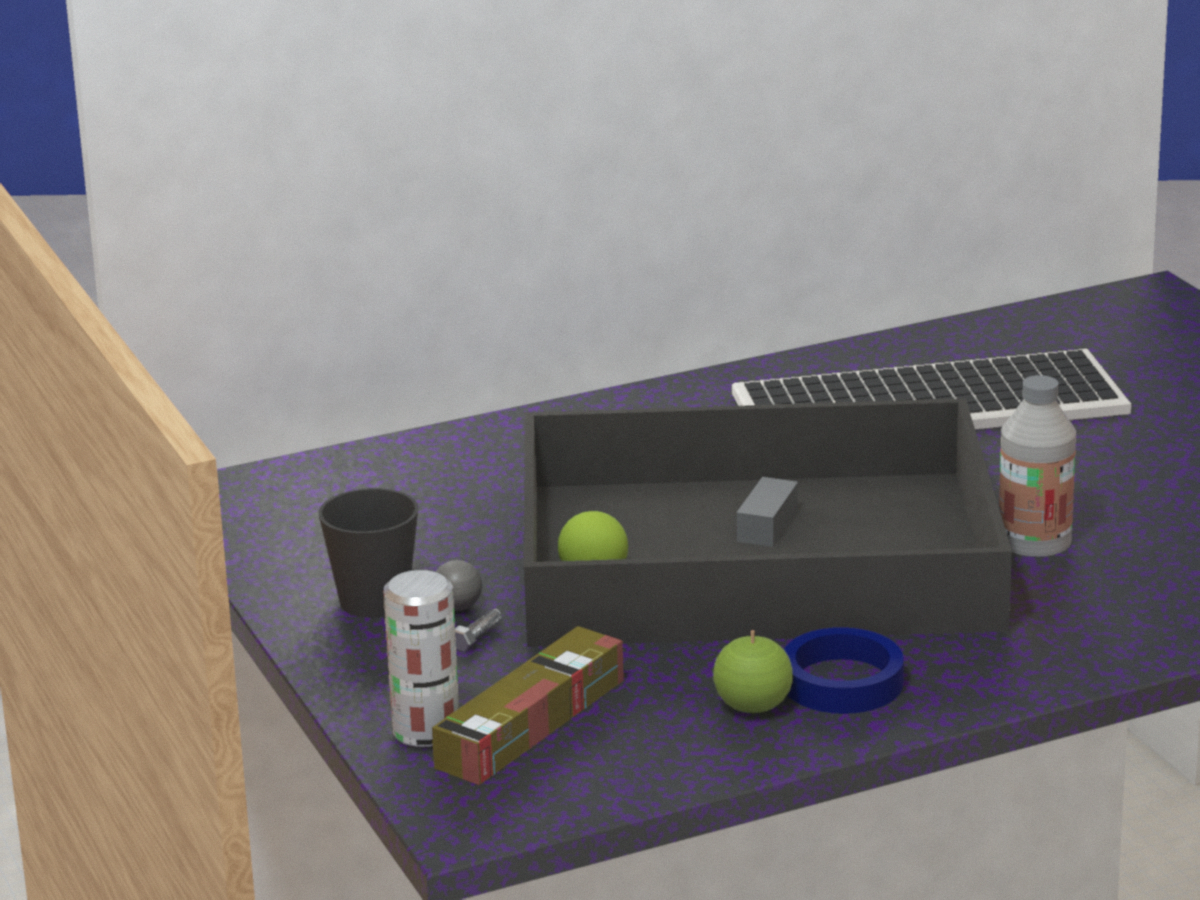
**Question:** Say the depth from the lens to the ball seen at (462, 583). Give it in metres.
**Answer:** 2.60 m

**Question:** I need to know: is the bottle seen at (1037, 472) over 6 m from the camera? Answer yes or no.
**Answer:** no

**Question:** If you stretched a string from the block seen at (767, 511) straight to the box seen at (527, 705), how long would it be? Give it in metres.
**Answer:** 0.39 m

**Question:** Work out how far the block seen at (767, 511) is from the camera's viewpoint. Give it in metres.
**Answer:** 2.71 m

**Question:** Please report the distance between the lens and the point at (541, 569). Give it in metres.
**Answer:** 2.54 m

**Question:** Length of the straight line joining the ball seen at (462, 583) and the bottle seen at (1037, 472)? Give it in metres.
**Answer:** 0.50 m

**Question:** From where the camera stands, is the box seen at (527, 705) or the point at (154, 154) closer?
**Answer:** the box seen at (527, 705)

